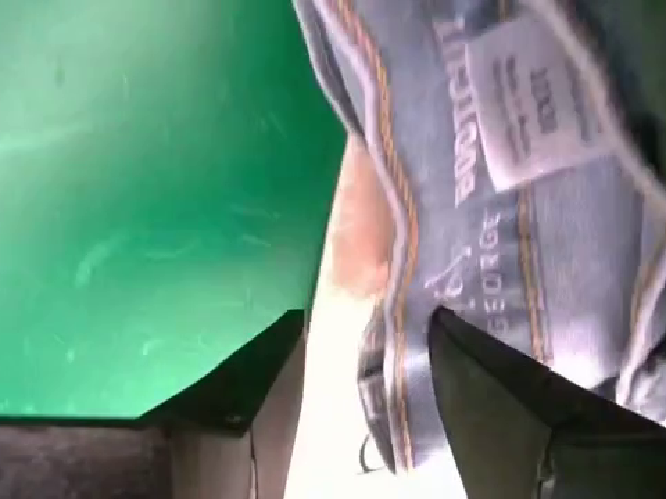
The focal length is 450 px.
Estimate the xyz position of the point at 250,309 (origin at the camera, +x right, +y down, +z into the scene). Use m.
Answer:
(-0.026, 0.019, 0.139)

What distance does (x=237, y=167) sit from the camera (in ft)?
0.41

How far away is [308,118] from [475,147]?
1.82 inches

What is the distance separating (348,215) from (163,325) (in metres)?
0.07

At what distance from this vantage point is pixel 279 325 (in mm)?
96

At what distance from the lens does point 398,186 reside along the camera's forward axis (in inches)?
4.53

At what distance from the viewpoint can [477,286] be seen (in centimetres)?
12.1

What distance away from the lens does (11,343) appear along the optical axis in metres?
0.12

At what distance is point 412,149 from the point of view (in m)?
0.11

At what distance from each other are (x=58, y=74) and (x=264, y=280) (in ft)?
0.25

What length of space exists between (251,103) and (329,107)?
22 mm

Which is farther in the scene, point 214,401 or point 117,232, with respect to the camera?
point 117,232

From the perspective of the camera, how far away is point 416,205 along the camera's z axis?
0.12m

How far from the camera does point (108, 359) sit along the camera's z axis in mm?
130

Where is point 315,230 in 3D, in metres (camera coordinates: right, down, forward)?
(-0.005, -0.006, 0.138)

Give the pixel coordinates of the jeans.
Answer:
(518, 264)

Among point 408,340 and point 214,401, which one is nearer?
point 214,401
